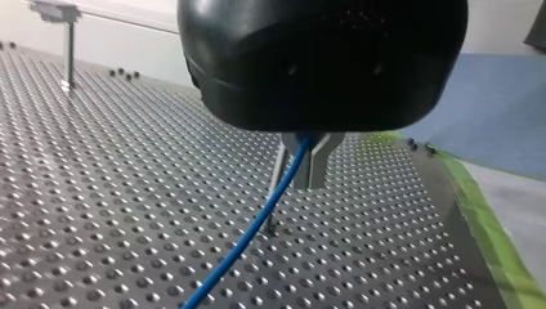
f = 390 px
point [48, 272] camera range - 0.238 m.
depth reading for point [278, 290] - 0.265 m.
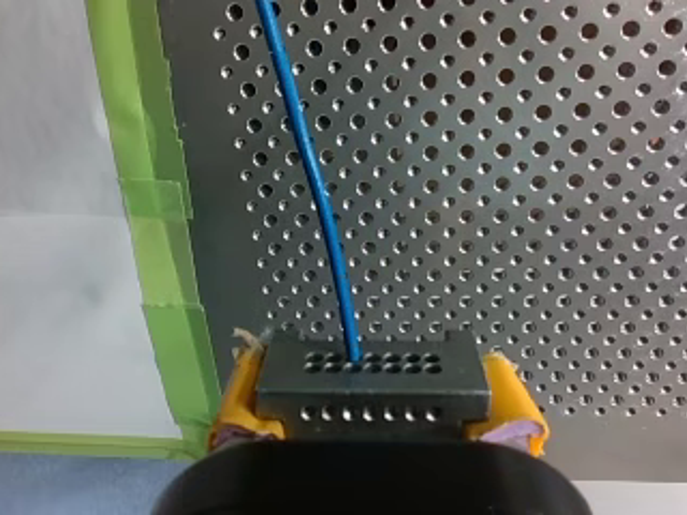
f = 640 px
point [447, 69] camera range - 0.334 m.
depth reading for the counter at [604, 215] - 0.361 m.
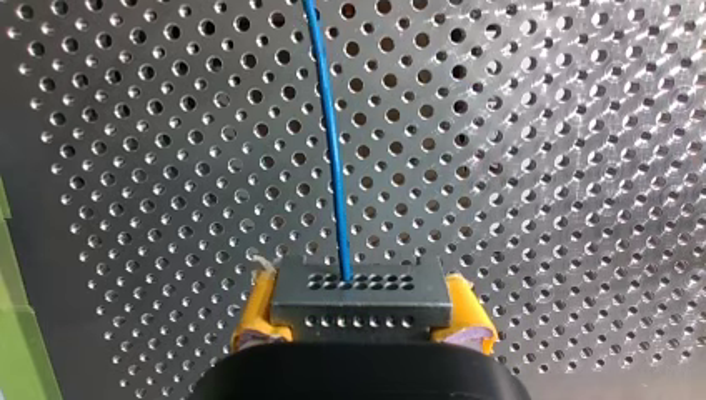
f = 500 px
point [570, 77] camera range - 0.282 m.
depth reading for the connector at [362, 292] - 0.115 m.
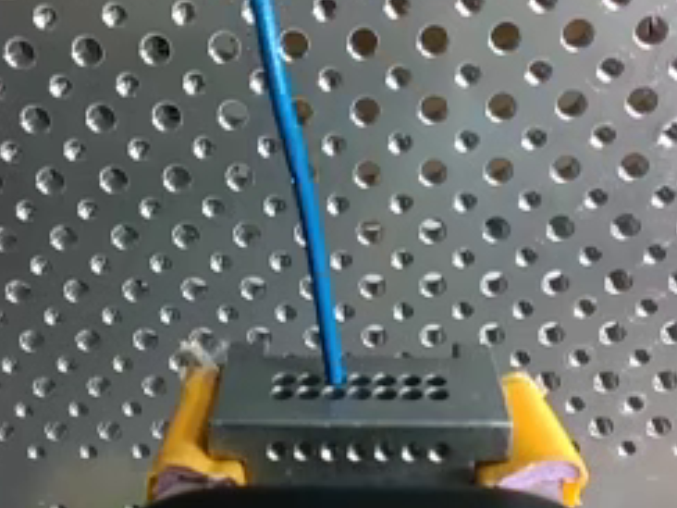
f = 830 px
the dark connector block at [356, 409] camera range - 0.114 m.
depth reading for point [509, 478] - 0.113 m.
